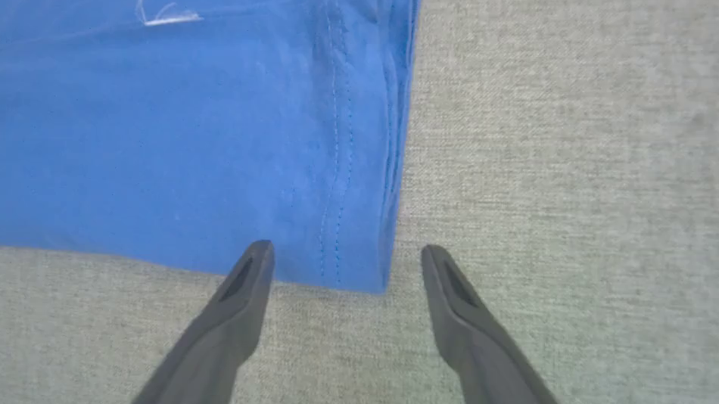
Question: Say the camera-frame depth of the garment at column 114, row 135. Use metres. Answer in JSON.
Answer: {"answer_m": 0.136}

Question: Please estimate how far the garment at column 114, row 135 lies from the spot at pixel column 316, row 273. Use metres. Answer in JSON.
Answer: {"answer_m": 0.097}

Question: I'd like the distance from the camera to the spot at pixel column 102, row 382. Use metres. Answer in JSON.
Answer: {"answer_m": 0.127}

